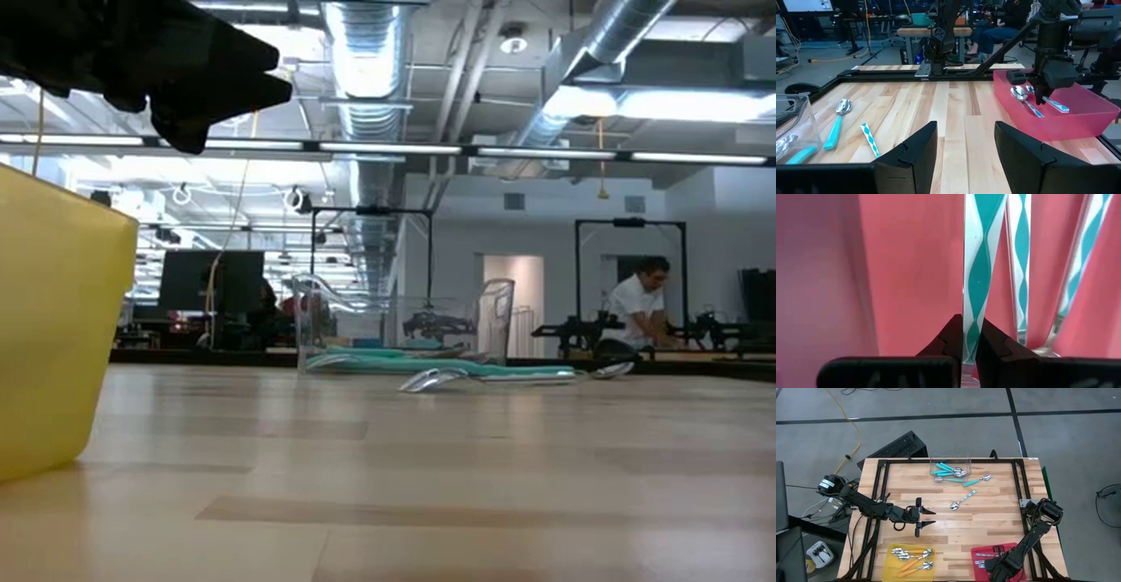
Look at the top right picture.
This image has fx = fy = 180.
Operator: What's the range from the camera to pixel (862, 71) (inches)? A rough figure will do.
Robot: It's 27 inches away.
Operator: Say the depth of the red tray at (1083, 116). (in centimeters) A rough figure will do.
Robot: It's roughly 33 centimeters from the lens.
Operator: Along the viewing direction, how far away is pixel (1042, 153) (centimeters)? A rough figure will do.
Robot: Approximately 7 centimeters.
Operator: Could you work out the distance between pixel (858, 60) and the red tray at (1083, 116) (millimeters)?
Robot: Best guess: 4013 millimeters.
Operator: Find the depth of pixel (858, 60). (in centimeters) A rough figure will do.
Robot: Around 361 centimeters.
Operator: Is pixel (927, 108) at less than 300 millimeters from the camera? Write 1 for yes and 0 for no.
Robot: 0
